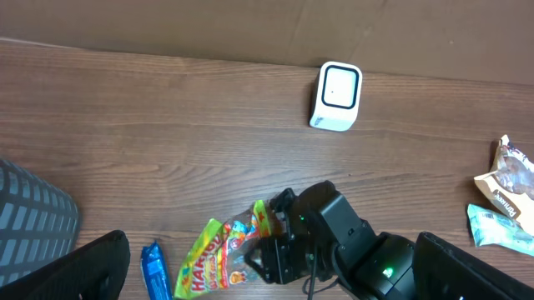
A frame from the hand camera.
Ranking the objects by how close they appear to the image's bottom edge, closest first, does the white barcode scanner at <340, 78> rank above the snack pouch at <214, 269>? No.
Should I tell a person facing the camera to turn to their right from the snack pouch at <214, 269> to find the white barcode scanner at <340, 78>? No.
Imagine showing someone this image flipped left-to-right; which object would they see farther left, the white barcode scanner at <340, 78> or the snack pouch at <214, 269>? The white barcode scanner.
